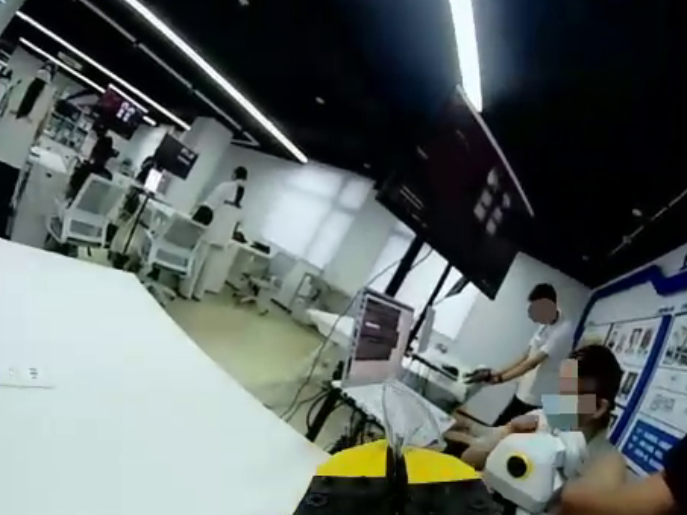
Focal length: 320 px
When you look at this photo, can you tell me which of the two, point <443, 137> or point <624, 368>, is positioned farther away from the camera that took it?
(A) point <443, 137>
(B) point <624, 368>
B

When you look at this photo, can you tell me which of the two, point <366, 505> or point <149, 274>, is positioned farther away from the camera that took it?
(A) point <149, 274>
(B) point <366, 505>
A

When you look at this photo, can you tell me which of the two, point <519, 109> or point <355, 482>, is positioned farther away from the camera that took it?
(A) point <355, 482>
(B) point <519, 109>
B

